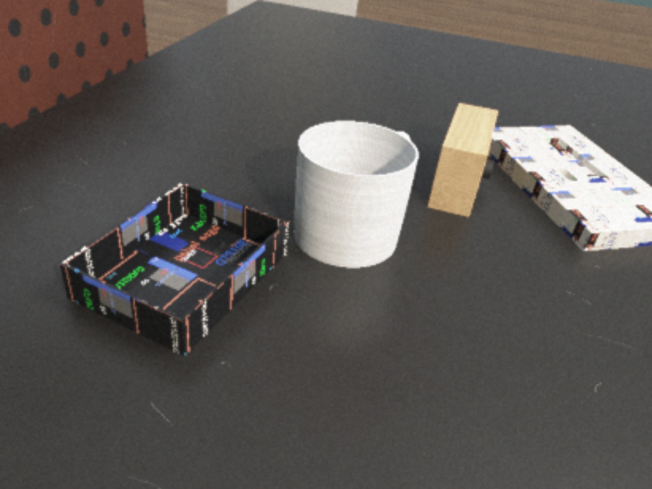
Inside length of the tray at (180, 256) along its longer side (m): 0.103
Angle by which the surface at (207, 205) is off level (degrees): 90
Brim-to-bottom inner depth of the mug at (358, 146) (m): 0.058
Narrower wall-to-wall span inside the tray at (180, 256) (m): 0.078
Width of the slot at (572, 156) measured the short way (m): 0.018
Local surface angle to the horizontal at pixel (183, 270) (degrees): 0
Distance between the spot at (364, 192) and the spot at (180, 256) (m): 0.120
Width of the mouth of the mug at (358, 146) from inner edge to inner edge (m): 0.070
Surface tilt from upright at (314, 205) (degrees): 1
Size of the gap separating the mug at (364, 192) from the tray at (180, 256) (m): 0.011
